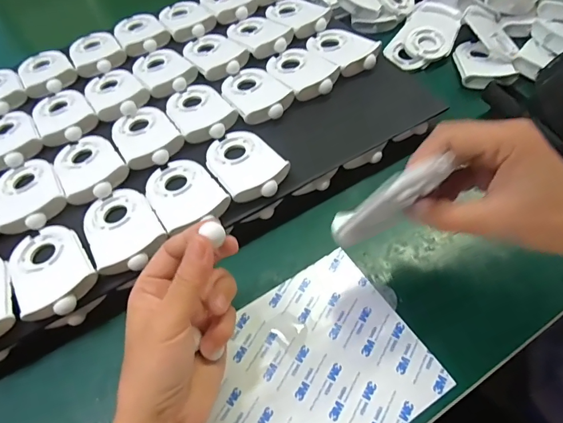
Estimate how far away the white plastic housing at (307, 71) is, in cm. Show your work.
Opposite edges: (270, 57), (331, 90)
True size ≈ 7.4 cm
Size in pixels = √((331 - 270)² + (90 - 57)²) = 69 px
Focal length ≈ 400 px
Depth = focal length · true size / size in pixels = 400 · 7.4 / 69 = 42.9 cm
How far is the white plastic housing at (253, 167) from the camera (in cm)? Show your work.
Opposite edges: (212, 142), (274, 193)
True size ≈ 7.3 cm
Size in pixels = √((274 - 212)² + (193 - 142)²) = 80 px
Depth = focal length · true size / size in pixels = 400 · 7.3 / 80 = 36.5 cm
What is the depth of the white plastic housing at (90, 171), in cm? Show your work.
Opposite edges: (66, 199), (126, 165)
True size ≈ 6.5 cm
Size in pixels = √((126 - 66)² + (199 - 165)²) = 69 px
Depth = focal length · true size / size in pixels = 400 · 6.5 / 69 = 37.7 cm
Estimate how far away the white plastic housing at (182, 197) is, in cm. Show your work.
Opposite edges: (168, 162), (202, 219)
True size ≈ 5.8 cm
Size in pixels = √((202 - 168)² + (219 - 162)²) = 66 px
Depth = focal length · true size / size in pixels = 400 · 5.8 / 66 = 35.2 cm
